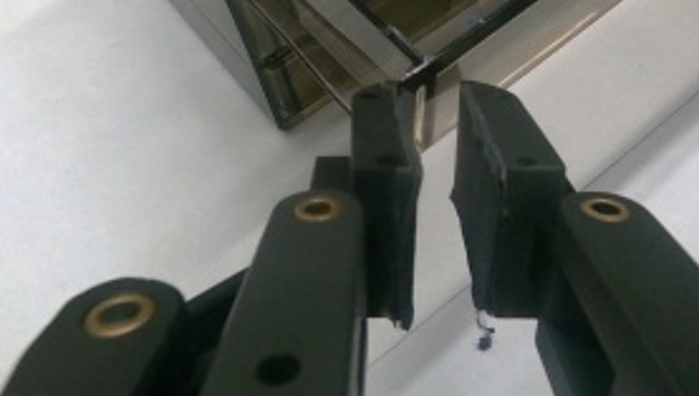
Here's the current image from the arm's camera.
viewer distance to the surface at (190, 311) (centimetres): 7.2
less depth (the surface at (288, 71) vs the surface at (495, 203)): surface at (495, 203)
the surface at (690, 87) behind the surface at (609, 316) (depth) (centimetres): 12.8
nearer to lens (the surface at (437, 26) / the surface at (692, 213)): surface at (692, 213)
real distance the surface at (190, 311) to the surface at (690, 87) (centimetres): 19.5
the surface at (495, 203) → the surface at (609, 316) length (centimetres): 2.7
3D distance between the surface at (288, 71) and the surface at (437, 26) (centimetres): 6.7
